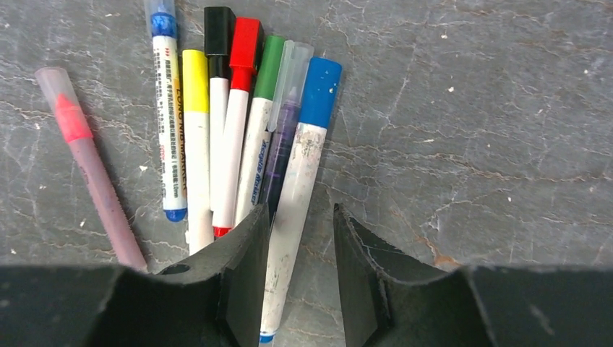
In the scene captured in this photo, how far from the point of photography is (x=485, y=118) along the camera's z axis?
0.155m

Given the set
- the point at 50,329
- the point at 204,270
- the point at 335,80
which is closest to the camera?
the point at 50,329

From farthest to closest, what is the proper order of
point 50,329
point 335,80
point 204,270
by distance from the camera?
point 335,80 > point 204,270 > point 50,329

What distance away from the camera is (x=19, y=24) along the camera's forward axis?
0.547 feet

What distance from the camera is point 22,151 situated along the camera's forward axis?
172mm

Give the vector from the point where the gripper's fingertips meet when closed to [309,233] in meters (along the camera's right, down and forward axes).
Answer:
(0.004, 0.014, 0.016)

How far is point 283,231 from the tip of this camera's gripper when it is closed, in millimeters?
15

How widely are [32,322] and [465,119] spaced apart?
0.559 ft

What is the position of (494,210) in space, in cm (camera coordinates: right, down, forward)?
(9.7, 1.8, 15.8)

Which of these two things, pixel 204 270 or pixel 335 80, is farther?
pixel 335 80

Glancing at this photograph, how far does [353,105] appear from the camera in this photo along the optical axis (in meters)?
0.159

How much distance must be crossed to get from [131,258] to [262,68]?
0.393ft

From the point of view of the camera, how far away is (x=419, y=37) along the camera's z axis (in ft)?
0.506

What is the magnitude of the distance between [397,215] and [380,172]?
0.078 feet

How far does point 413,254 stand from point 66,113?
19.3 cm

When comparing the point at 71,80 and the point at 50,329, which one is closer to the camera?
the point at 50,329

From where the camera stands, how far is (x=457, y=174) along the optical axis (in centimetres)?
15.8

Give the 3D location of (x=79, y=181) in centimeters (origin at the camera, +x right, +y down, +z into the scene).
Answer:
(-12.5, 0.4, 17.1)

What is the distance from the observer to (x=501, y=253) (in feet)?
0.524

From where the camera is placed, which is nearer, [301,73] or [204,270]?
[204,270]

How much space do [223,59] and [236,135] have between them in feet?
0.123

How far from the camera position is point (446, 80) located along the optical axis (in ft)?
0.509

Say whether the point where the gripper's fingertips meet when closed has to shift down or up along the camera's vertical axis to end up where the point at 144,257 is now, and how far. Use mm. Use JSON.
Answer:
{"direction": "down", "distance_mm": 29}

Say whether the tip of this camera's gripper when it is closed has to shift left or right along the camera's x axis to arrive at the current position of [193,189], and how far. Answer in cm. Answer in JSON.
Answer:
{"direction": "left", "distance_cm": 5.5}

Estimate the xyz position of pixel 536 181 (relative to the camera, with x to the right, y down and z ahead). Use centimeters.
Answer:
(11.6, 0.4, 15.6)

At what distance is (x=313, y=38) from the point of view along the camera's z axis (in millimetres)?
158

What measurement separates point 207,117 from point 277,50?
0.157 feet
